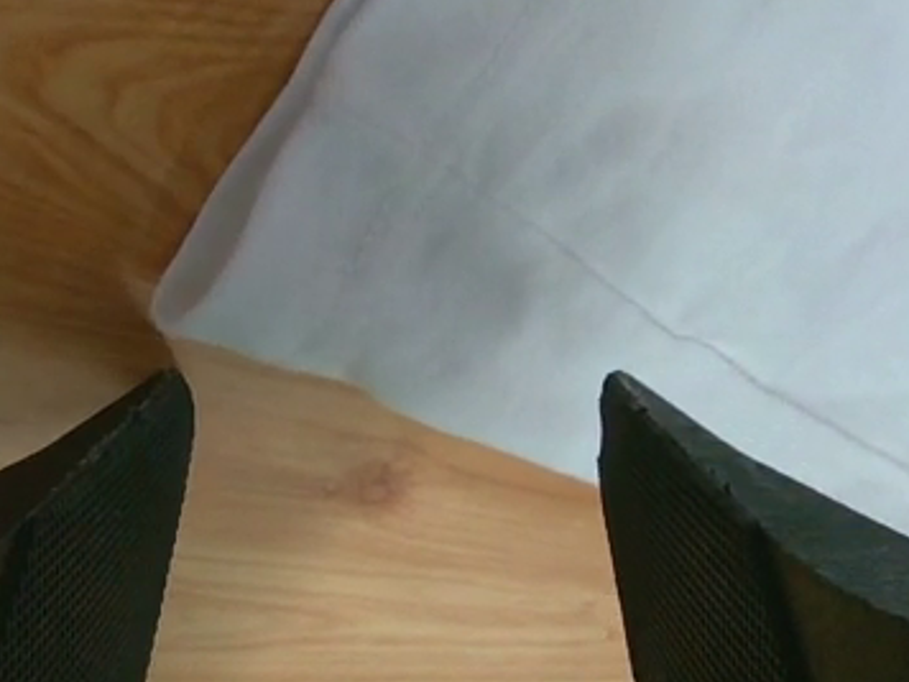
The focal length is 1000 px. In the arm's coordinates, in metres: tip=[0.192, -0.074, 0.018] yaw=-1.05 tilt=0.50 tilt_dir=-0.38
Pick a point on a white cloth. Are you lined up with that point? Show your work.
White cloth: at (751, 77)
Going straight down, the gripper lands at: (355, 347)
Offset right in the picture ≈ 0.069 m
Offset up in the picture ≈ 0.036 m
Picture right, in the arm's axes = (cos(yaw), sin(yaw)) = (cos(-1.05), sin(-1.05)) = (0.498, -0.867)
Picture up, in the arm's axes = (-sin(yaw), cos(yaw)) = (0.867, 0.498)
Move = offset right · picture right + offset up · picture up = 0.069 · (0.498, -0.867) + 0.036 · (0.867, 0.498) = (0.066, -0.042) m
New position = tip + move = (0.192, -0.074) + (0.066, -0.042) = (0.258, -0.116) m
Distance to move = √(0.066² + (-0.042)²) = 0.078 m
Lined up (within 0.02 m)? 0.078 ≥ 0.02, so no
